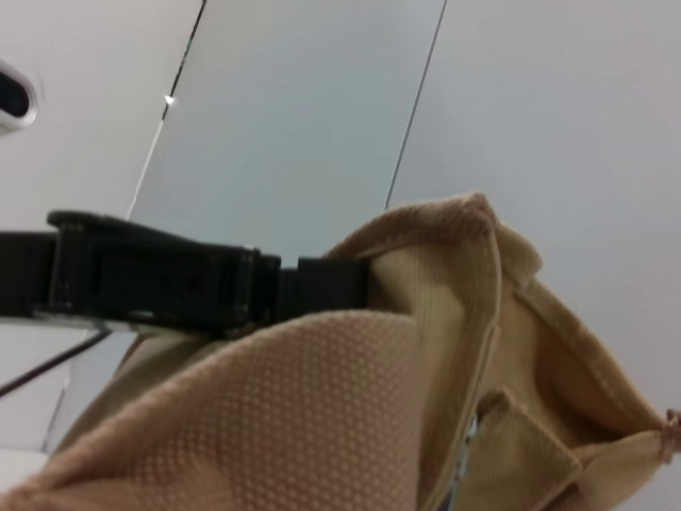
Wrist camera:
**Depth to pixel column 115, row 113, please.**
~84.3 cm

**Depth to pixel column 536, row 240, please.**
~56.4 cm

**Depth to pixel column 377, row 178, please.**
~67.5 cm

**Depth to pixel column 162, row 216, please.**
~82.5 cm

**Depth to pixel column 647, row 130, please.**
~54.6 cm

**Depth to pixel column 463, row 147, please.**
~63.2 cm

